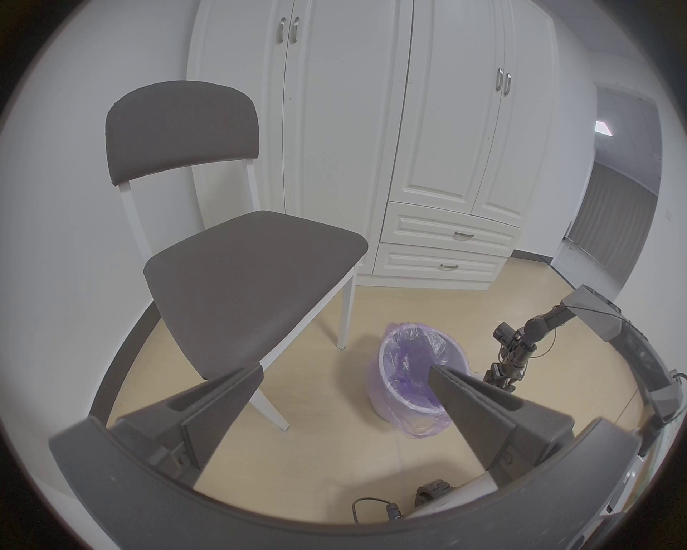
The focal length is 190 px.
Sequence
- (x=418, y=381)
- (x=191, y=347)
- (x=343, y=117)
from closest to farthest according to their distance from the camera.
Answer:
(x=191, y=347), (x=418, y=381), (x=343, y=117)

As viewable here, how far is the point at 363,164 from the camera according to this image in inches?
23.56

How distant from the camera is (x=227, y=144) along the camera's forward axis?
0.355 meters

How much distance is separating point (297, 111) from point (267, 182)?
275 mm

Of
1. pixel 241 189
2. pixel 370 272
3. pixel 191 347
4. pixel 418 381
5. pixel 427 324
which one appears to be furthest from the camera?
pixel 370 272

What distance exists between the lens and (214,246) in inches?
12.82

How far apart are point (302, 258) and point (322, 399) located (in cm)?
45.2

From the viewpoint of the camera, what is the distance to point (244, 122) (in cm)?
36.5

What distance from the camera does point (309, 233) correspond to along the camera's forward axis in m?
0.397

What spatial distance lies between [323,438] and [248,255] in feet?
1.680

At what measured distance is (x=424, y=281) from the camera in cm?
94.7

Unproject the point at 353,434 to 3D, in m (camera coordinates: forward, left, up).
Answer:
(0.425, -0.031, -0.449)

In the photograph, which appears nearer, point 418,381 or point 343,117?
point 418,381

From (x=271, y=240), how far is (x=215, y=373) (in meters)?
0.267

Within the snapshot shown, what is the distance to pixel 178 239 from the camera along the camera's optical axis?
75.1 centimetres

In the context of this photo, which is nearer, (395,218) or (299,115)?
(299,115)

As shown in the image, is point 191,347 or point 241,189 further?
point 241,189

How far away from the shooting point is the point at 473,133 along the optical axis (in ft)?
1.638

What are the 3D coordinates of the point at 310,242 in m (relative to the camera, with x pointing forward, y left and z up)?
(0.363, 0.063, 0.067)

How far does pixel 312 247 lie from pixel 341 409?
0.480m

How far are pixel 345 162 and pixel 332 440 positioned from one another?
2.885 ft

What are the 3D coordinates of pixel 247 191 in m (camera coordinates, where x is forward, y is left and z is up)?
(0.497, 0.289, 0.259)

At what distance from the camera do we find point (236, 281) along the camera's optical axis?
25.1 centimetres
